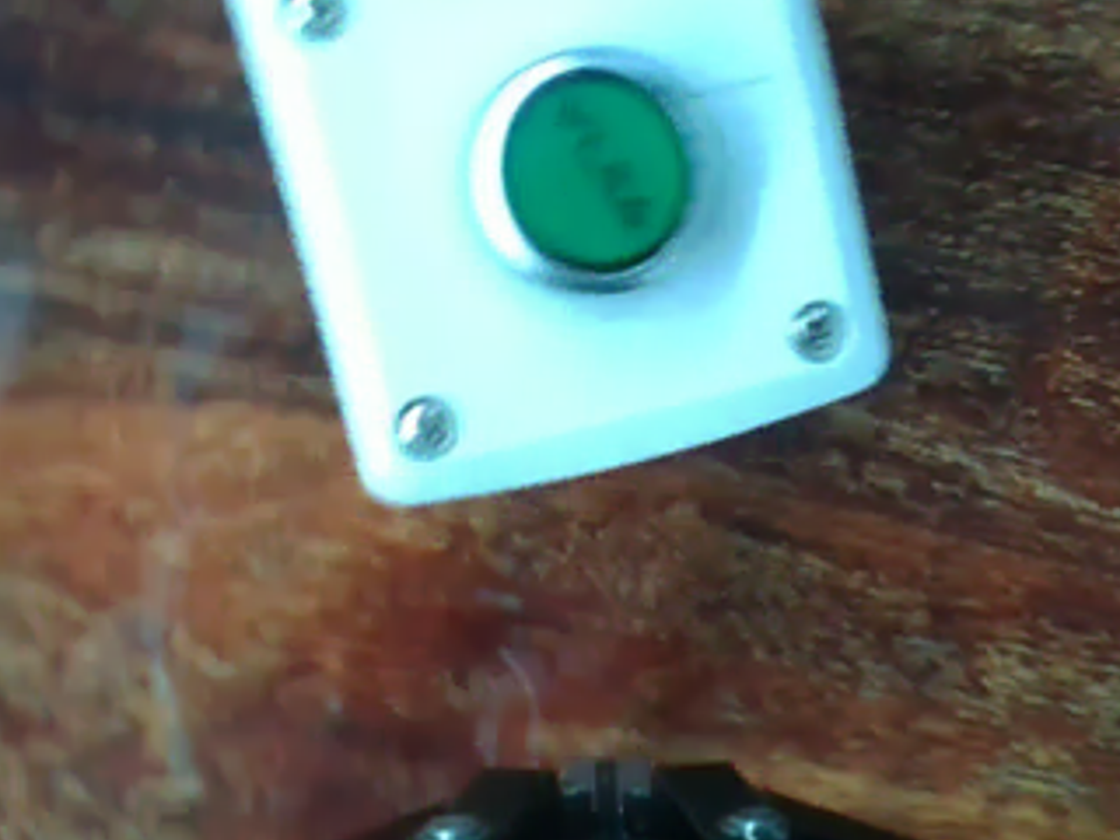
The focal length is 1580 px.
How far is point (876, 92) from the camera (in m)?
0.28
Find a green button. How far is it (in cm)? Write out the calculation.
Position in the image: (596, 169)
Edge pixels: (550, 82), (639, 261)
Span in pixels = √((639 − 550)² + (261 − 82)²) = 200 px
Actual span ≈ 2.3 cm
Depth = focal length × actual span ÷ span in pixels = 1580 × 2.3 ÷ 200 = 18.2 cm
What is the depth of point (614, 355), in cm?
19.7
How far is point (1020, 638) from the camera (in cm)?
29.2
